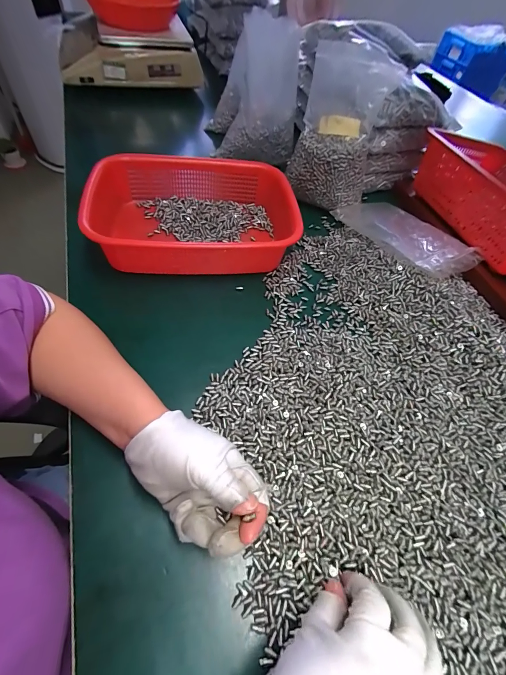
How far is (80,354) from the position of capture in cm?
28.9

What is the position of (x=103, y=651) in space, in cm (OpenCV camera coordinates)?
(-10.7, 22.5, 23.0)

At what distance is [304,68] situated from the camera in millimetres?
659

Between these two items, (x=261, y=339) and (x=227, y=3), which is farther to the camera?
(x=227, y=3)

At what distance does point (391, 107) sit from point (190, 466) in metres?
0.602

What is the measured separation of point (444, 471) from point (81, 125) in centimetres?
96.7

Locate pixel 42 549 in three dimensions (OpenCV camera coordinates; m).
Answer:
(-0.159, 0.159, 0.238)

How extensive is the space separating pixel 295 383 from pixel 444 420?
0.164 meters

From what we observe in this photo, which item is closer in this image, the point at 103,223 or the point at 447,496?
the point at 447,496

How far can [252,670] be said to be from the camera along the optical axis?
0.234 m

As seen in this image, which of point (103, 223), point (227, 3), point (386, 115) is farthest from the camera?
point (227, 3)

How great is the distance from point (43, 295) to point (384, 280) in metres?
0.425

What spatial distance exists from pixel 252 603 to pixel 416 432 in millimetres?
222

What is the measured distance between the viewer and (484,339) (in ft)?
1.246

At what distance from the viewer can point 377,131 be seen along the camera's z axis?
52.2 centimetres

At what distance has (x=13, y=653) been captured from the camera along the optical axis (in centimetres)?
18.8

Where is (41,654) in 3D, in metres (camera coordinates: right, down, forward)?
(-0.136, 0.203, 0.205)

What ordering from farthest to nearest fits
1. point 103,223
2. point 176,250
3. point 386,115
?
1. point 386,115
2. point 103,223
3. point 176,250

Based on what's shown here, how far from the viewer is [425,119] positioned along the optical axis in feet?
1.794

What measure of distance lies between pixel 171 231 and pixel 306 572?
45.2cm

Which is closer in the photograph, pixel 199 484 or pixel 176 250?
pixel 199 484

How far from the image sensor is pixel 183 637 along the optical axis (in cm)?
23.9

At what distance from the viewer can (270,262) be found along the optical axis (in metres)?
0.436
